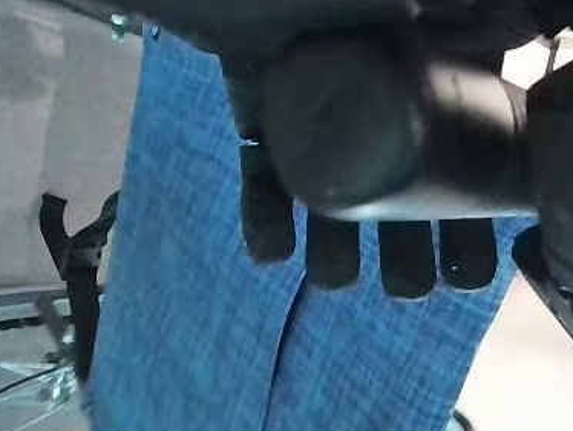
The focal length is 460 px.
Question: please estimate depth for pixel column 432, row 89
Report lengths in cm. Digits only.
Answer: 5.9

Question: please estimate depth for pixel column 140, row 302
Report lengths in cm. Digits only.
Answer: 41.8

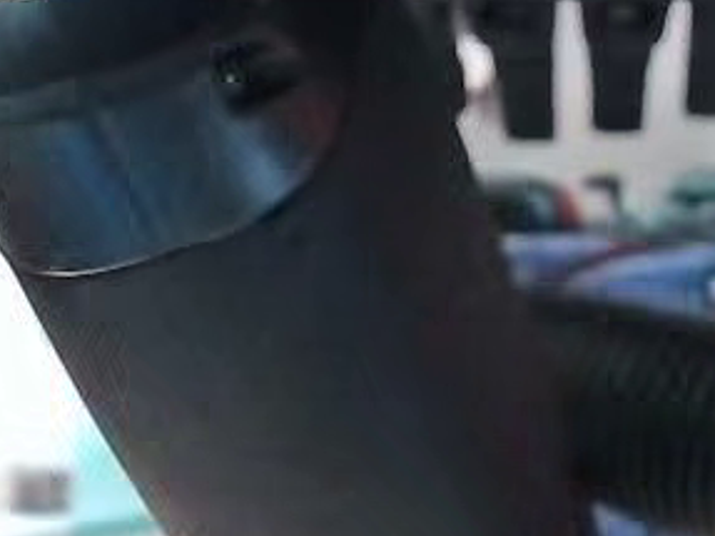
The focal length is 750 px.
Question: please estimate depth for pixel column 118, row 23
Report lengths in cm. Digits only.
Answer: 6.2

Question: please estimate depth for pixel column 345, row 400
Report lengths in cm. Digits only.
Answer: 6.9

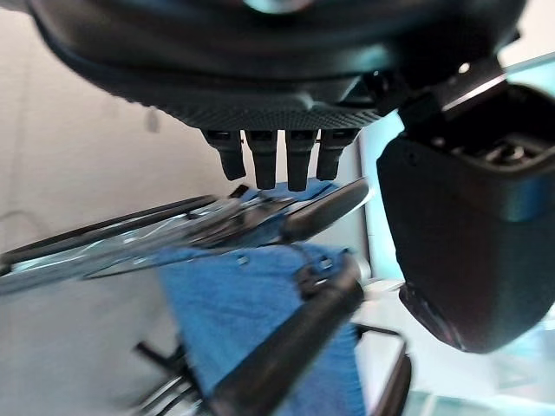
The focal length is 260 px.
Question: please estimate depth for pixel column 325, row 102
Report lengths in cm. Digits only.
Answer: 6.1

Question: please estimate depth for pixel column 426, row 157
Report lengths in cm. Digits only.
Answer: 5.5

